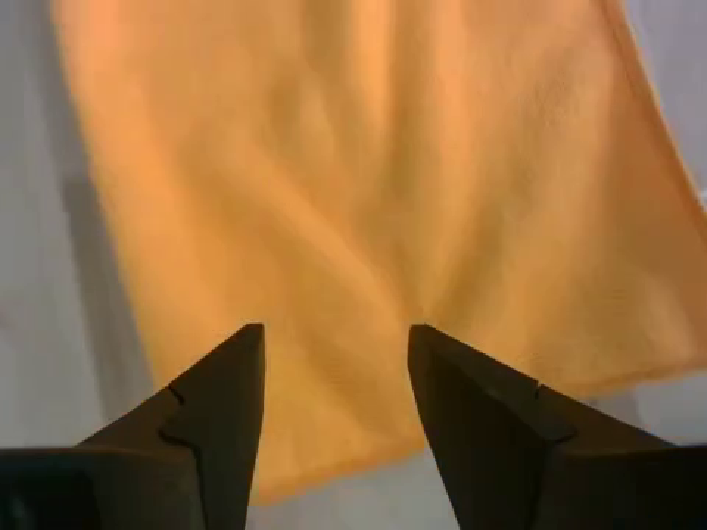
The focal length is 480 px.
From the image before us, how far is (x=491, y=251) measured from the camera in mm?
178

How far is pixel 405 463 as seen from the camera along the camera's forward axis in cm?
17.2

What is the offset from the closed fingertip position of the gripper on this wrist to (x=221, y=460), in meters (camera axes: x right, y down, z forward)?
(-0.018, 0.008, -0.045)

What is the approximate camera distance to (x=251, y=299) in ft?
0.574

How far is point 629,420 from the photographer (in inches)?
6.87

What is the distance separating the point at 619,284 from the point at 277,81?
14.5 cm

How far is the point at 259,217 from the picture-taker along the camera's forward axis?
17.7cm

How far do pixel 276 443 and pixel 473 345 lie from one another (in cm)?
8.0

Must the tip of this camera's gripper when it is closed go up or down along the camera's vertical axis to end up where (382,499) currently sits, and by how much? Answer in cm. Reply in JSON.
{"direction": "down", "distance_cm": 6.5}

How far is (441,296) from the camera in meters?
0.176

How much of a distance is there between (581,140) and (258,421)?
0.509 ft

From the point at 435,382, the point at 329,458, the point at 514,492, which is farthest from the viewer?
the point at 329,458

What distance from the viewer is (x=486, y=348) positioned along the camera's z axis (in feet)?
0.576

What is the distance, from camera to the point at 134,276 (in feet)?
0.572

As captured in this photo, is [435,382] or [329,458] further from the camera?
[329,458]

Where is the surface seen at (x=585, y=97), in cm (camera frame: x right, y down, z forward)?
(8.4, -6.1, 18.3)

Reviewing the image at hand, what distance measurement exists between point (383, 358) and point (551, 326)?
6.1cm

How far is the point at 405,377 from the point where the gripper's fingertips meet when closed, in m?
0.071

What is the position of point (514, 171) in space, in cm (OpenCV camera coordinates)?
(5.8, -3.4, 18.0)

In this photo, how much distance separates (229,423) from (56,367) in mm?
142

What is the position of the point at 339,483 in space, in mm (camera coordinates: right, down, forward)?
(-5, 79, 171)

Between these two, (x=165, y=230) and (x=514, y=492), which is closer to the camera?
(x=514, y=492)

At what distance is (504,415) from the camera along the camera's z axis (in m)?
0.071

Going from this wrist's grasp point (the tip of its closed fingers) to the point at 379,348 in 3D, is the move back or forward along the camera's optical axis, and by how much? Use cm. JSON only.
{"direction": "forward", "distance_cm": 6.5}

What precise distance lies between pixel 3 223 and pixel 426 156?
166 millimetres

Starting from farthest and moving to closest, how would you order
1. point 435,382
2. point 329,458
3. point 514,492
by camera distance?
point 329,458 > point 435,382 > point 514,492

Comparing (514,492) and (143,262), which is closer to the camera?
(514,492)
